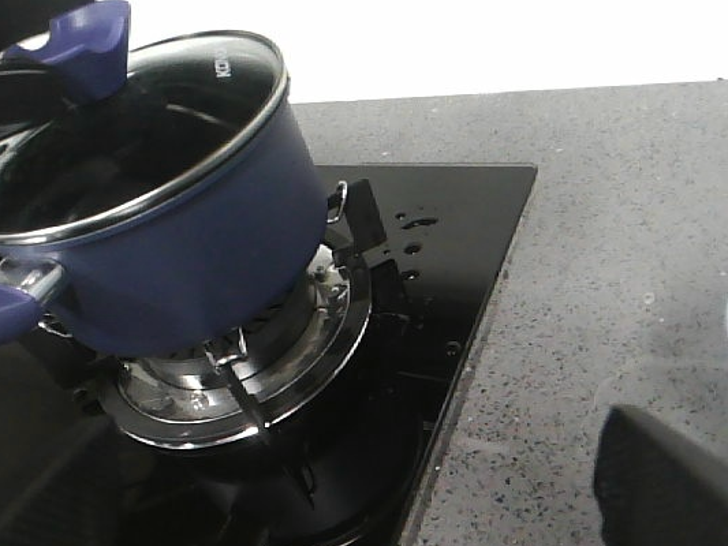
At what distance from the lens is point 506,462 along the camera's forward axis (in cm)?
30.5

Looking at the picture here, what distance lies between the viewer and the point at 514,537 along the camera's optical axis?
0.279 meters

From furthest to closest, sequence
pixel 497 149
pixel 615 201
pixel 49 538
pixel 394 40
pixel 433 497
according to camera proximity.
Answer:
pixel 394 40
pixel 497 149
pixel 615 201
pixel 433 497
pixel 49 538

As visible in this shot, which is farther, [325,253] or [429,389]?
[325,253]

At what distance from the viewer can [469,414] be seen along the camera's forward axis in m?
0.329

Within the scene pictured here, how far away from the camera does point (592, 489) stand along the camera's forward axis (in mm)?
101

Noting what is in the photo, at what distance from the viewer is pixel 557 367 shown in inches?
13.15

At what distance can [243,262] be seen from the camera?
296 millimetres

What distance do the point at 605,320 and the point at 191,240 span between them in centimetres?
21.2

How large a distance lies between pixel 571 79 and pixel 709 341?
26.3cm

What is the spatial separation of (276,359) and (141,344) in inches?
3.49

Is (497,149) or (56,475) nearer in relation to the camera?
(56,475)

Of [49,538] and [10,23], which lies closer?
[49,538]

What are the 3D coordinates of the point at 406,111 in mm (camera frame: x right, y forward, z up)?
(36, 563, 136)

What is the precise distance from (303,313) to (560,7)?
0.952 ft

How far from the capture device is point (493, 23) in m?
0.504

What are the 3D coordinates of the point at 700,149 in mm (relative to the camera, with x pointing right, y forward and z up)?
(209, 420, 77)

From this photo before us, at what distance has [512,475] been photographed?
0.300 meters

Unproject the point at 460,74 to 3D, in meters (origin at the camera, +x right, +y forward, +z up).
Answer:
(0.079, 0.544, 0.161)

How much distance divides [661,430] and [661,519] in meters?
0.019

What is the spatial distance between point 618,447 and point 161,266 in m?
0.213

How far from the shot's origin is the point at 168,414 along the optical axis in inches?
14.46

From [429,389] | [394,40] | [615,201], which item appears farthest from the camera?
[394,40]
